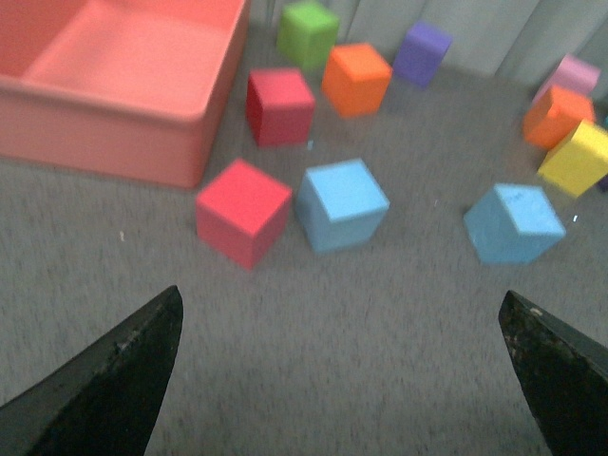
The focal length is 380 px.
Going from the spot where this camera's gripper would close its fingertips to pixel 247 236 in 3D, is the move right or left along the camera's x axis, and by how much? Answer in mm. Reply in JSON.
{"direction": "left", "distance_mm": 54}

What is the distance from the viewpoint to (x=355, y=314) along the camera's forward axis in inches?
13.30

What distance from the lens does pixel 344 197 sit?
13.27 inches

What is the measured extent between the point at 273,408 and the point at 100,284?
0.558ft

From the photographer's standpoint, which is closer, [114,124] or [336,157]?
[114,124]

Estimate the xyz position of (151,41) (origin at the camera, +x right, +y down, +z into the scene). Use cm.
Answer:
(-20.5, -25.9, 50.7)

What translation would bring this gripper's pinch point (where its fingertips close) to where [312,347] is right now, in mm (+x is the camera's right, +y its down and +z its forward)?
(-3, 75, 211)

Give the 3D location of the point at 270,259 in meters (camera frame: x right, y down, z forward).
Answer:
(-0.031, 0.024, 0.353)

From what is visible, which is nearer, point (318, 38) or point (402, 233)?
point (402, 233)

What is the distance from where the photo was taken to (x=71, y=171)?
36.4 cm

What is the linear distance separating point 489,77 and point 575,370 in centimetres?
69.2

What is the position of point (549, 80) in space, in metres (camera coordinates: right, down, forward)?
(0.388, -0.242, 0.591)

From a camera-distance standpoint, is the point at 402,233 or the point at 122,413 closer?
the point at 122,413

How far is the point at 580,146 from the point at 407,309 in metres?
0.323

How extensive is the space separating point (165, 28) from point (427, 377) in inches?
21.75

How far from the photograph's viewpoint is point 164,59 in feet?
1.612

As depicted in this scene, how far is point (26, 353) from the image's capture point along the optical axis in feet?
0.878

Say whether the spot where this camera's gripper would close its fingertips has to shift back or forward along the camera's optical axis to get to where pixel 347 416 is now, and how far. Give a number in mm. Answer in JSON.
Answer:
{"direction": "forward", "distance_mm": 185}

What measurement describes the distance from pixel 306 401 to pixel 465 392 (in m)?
0.136

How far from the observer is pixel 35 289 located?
0.966 feet

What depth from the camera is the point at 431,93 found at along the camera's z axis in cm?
57.6

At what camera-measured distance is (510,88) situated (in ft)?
2.087

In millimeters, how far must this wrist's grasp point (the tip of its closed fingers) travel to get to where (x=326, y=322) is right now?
234

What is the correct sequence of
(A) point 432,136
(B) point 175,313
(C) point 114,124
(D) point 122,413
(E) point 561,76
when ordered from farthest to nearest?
(E) point 561,76 > (A) point 432,136 > (C) point 114,124 > (B) point 175,313 > (D) point 122,413

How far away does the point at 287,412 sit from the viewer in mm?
280

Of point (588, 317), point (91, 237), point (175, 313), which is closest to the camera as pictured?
point (175, 313)

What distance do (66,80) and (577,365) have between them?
20.77 inches
